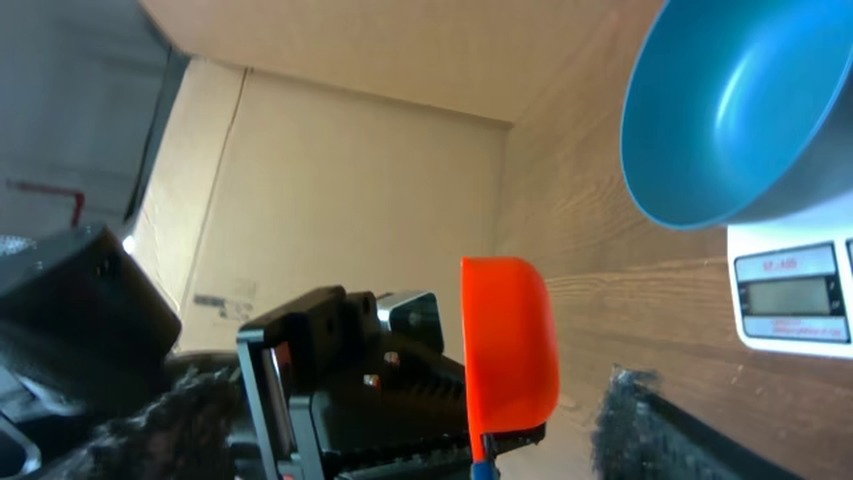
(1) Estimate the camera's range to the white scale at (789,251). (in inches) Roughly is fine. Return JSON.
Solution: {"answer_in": 10}
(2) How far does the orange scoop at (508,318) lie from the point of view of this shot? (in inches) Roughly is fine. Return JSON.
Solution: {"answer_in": 5}
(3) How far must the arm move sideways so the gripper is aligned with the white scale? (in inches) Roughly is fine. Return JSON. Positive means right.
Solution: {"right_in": 9}
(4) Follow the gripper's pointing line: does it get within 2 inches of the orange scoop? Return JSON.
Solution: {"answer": true}
